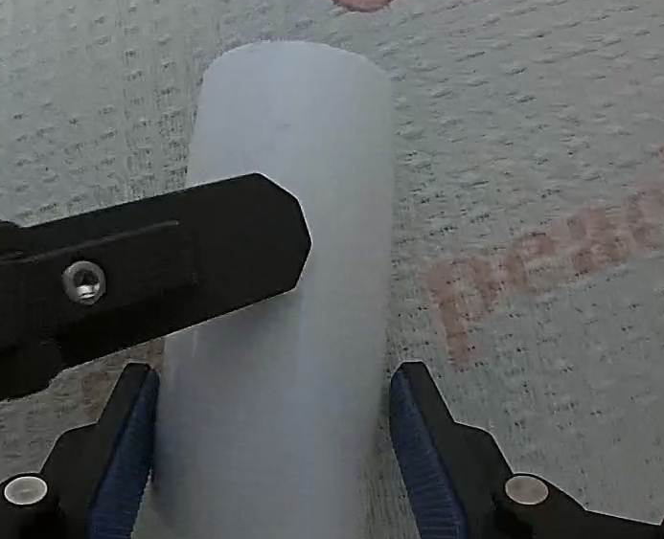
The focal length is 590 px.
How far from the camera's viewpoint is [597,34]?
14.1cm

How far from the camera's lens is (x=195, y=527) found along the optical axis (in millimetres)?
107

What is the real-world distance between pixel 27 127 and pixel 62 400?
8.0cm

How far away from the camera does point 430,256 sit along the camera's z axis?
139 millimetres

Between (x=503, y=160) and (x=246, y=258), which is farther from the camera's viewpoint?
(x=503, y=160)

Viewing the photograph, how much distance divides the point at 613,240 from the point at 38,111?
0.532ft

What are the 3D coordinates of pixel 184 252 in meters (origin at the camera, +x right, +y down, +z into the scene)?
(-0.021, -0.002, 0.083)

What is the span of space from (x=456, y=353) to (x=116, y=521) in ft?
0.276

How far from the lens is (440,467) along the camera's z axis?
92 mm

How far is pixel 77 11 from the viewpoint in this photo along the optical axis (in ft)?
0.514

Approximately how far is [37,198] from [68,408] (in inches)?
2.33

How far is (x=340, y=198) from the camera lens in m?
0.116

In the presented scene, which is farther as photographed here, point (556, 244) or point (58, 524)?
point (556, 244)

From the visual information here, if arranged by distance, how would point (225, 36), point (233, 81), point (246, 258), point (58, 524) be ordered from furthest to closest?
point (225, 36) → point (233, 81) → point (246, 258) → point (58, 524)

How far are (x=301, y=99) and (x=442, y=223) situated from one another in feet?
0.155

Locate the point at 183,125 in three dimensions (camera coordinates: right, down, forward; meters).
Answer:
(-0.038, -0.037, 0.146)

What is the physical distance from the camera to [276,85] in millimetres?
115

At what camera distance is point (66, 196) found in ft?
0.485

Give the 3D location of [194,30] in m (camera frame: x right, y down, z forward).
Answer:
(-0.038, -0.066, 0.150)

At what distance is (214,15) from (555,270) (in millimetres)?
113

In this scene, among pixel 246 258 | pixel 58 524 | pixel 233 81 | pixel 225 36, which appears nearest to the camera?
pixel 58 524

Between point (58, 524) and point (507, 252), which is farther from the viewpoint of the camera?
point (507, 252)

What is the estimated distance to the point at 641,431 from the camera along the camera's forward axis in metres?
0.128
